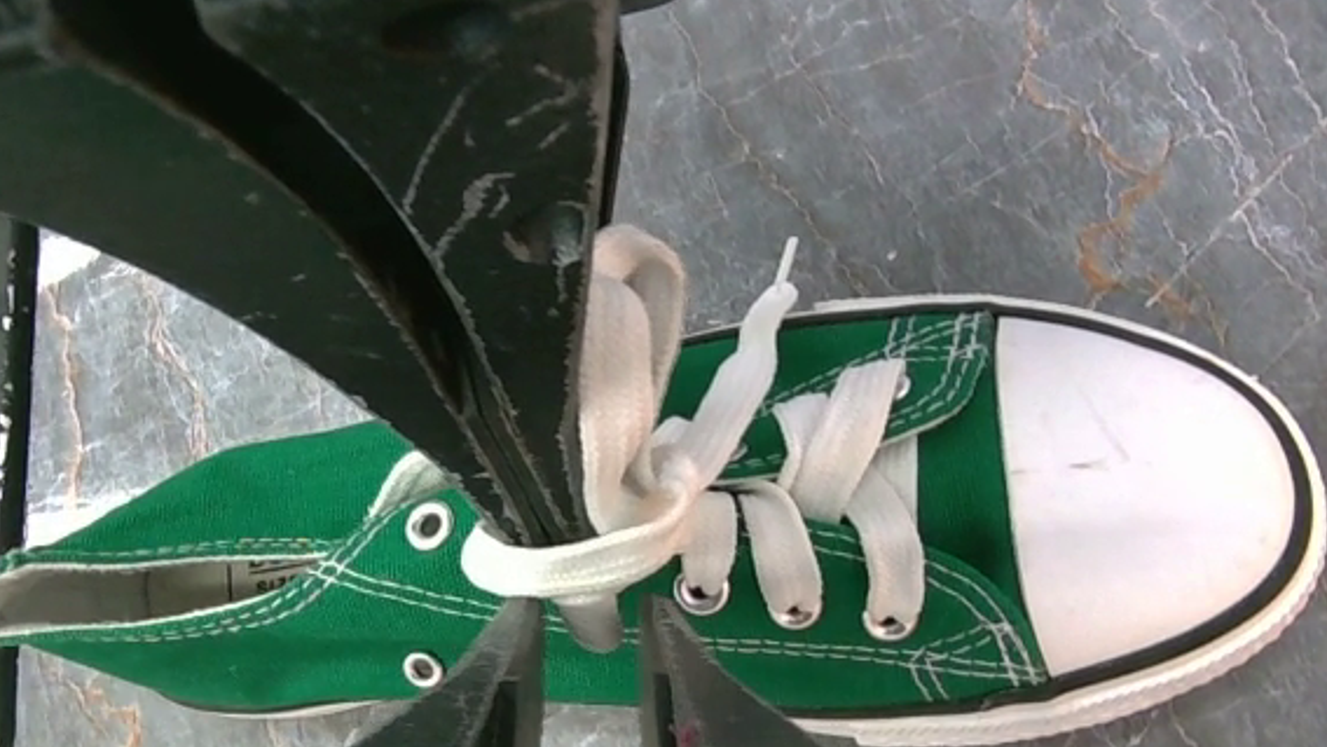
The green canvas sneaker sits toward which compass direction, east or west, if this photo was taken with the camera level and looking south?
West.

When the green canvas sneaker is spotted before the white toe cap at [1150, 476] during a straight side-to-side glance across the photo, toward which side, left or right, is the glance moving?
Right.

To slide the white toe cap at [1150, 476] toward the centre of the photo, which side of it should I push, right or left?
Right.

